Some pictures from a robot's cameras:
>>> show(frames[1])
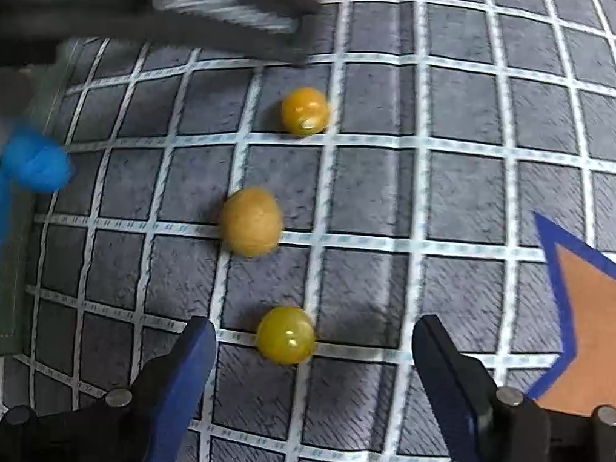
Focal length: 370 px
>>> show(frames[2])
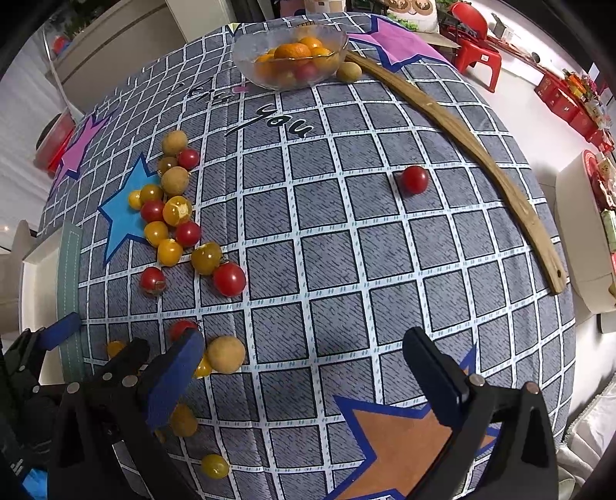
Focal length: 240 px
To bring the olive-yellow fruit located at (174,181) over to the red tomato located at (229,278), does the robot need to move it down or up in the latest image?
Down.
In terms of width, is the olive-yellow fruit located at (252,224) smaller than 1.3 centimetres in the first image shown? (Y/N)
N.
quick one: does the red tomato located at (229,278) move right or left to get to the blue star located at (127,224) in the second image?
Left.
